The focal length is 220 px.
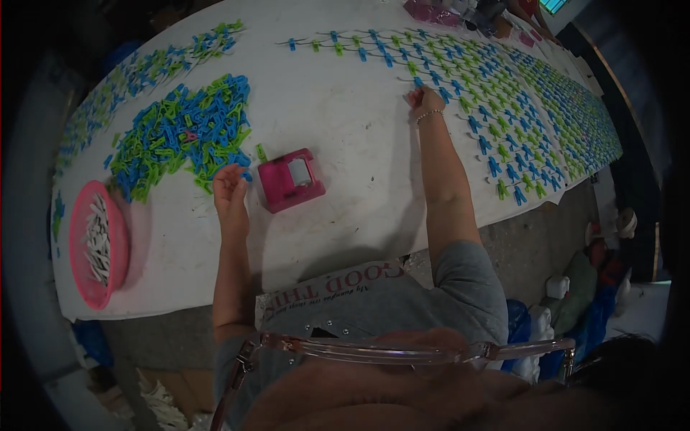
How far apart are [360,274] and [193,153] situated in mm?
444

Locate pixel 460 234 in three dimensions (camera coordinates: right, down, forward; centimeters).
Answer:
(17.1, 1.8, 28.3)

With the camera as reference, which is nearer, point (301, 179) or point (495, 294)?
point (495, 294)

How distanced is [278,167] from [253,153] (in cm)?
9.0

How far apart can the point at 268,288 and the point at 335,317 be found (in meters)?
0.215

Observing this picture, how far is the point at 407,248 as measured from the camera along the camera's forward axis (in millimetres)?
439

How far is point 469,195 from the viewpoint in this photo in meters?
0.341

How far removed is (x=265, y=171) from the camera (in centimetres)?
40.4

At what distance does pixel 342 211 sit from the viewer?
1.439ft

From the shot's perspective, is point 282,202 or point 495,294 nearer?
point 495,294

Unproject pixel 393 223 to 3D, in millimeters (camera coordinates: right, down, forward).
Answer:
(107, 5, 444)

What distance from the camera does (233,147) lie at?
0.430 metres

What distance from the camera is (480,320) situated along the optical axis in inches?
6.77

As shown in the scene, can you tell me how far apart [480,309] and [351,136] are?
0.408 m

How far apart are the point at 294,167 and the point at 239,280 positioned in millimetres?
235

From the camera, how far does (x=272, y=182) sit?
40.0cm

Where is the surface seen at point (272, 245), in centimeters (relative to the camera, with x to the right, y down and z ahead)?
(-13.6, 4.8, 42.6)

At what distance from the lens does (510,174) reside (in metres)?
0.469

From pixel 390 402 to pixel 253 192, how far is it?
0.434 metres

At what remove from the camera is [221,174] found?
32.6cm
